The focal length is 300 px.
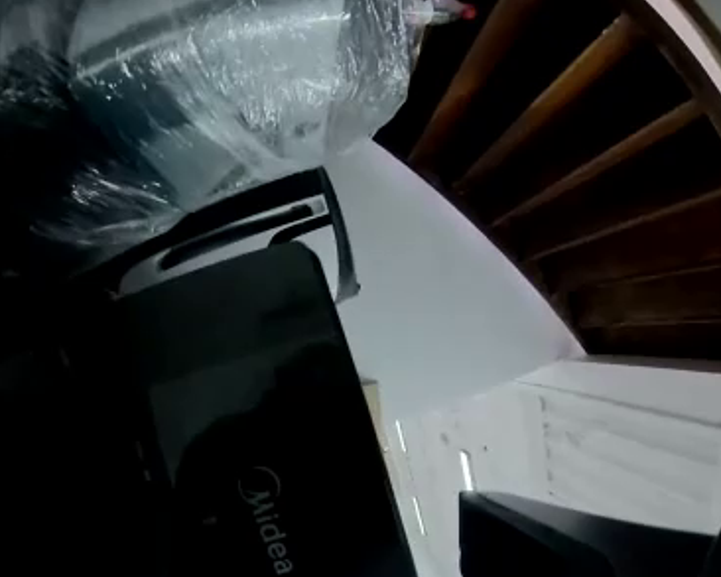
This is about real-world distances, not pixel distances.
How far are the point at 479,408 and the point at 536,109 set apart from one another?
306.2 cm

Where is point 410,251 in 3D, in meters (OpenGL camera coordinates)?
(0.273, 0.207, -1.647)

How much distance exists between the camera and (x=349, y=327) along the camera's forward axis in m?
1.559

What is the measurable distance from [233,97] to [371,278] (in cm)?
130.1

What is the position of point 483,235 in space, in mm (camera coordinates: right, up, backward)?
(706, 318, -1700)

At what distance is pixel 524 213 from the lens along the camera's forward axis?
4.951 feet

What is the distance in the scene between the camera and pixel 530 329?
1.703 metres

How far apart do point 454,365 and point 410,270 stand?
58.8 centimetres

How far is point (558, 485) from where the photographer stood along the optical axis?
2.165 meters

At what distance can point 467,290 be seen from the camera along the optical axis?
166.5 cm

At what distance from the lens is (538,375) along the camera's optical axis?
2.088 m

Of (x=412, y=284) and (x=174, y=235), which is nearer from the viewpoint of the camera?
(x=174, y=235)

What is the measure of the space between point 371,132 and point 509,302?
1.443 meters

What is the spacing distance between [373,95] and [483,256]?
1425mm

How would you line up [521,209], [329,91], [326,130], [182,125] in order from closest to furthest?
[182,125], [329,91], [326,130], [521,209]

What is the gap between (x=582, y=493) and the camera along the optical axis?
187.0cm

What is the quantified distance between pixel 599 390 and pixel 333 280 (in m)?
1.729

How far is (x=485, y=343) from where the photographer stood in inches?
65.52

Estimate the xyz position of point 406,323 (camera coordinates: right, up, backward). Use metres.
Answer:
(0.254, -0.189, -1.612)

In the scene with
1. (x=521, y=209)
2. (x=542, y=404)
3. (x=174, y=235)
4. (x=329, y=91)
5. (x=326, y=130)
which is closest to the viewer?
(x=329, y=91)

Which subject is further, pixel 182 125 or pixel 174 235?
pixel 174 235

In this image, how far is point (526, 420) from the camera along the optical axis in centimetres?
253.8

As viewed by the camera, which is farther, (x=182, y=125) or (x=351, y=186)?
(x=351, y=186)
